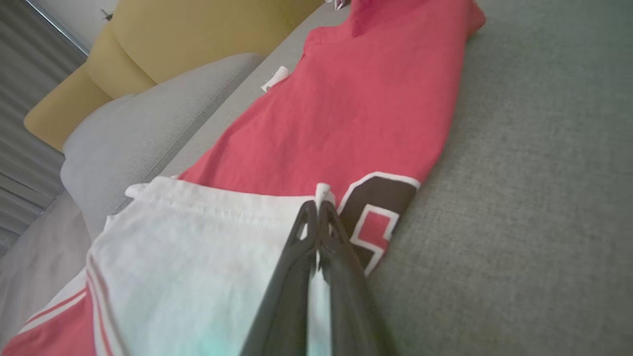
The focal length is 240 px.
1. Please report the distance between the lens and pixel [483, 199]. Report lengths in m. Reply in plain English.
About 0.100m from the camera.
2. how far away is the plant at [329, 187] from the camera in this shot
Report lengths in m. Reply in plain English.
I can't see the plant here.
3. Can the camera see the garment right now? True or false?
True
